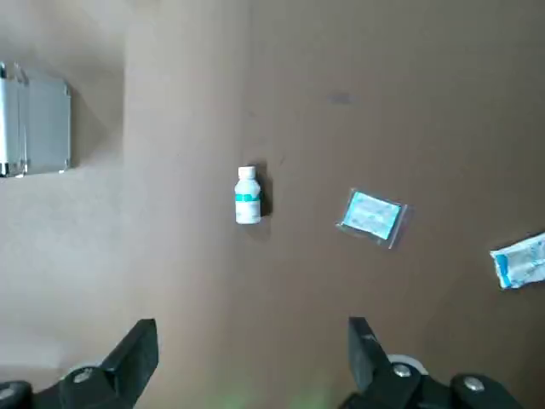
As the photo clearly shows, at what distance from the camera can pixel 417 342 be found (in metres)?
0.673

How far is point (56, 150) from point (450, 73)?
2.293 feet

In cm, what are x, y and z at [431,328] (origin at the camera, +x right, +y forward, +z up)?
(32.1, 66.7, -25.0)

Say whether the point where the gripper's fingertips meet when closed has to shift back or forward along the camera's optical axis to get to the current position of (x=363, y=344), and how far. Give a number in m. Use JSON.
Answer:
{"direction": "back", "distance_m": 0.042}

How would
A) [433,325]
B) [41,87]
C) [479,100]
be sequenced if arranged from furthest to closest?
[433,325] → [479,100] → [41,87]

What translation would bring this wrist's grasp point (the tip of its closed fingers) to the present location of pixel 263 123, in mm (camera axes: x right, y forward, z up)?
(-10, 441, 204)

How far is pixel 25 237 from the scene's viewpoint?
0.643 meters

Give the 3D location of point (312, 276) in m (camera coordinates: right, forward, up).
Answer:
(0.077, 0.650, -0.139)

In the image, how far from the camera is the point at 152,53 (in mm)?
577

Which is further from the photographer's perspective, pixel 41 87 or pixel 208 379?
pixel 208 379

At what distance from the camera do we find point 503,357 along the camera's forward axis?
2.221ft

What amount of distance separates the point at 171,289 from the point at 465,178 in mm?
604

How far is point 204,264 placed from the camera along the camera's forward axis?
25.51 inches

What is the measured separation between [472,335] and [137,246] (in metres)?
0.698

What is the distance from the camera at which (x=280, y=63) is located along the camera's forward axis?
57.7 centimetres

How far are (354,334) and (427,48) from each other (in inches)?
23.58

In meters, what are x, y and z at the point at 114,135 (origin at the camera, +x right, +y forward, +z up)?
(-0.293, 0.605, 0.129)

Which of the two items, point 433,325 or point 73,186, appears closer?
point 73,186

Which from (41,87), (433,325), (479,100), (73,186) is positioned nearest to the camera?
(41,87)

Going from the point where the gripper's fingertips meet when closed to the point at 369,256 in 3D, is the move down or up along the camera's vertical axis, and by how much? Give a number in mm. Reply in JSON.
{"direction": "down", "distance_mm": 43}

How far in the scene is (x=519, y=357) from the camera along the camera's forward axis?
677 millimetres

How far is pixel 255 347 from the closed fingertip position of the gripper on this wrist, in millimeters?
575

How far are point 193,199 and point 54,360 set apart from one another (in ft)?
1.518

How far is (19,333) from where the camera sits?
68.1 centimetres

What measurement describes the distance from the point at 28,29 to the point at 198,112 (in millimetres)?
326

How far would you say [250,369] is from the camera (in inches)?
27.10

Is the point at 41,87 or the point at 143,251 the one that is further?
the point at 143,251
